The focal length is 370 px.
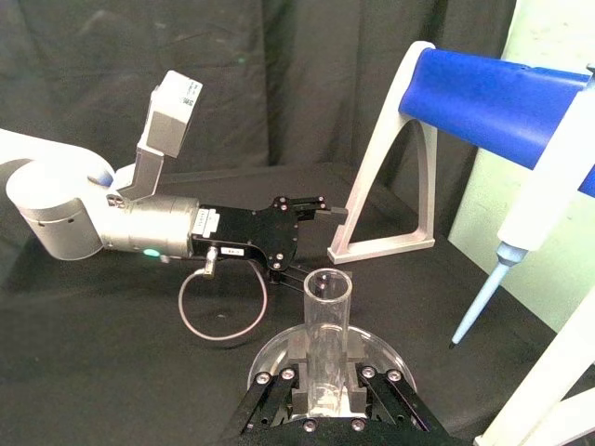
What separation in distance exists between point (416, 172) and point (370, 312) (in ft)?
1.85

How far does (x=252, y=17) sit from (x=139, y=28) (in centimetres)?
19.1

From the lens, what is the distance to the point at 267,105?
2.385ft

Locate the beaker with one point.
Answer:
[271,357]

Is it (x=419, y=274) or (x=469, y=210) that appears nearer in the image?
(x=419, y=274)

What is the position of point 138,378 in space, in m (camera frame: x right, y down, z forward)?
(-0.146, 0.143, 0.336)

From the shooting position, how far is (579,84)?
244mm

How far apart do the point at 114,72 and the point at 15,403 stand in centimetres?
53.7

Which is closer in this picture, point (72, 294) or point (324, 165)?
point (72, 294)

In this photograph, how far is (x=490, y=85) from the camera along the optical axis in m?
0.31

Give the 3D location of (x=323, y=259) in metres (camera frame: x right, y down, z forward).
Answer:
(0.037, 0.049, 0.503)

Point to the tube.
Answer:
(325, 317)

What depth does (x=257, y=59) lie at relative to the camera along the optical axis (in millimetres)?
676

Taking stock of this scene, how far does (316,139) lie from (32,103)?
531mm

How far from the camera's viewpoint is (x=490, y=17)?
28.36 inches

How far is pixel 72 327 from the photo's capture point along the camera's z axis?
1.255 ft

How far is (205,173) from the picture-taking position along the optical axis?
0.75 m

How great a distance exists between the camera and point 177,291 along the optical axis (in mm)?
435

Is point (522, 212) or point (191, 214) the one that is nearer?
point (522, 212)
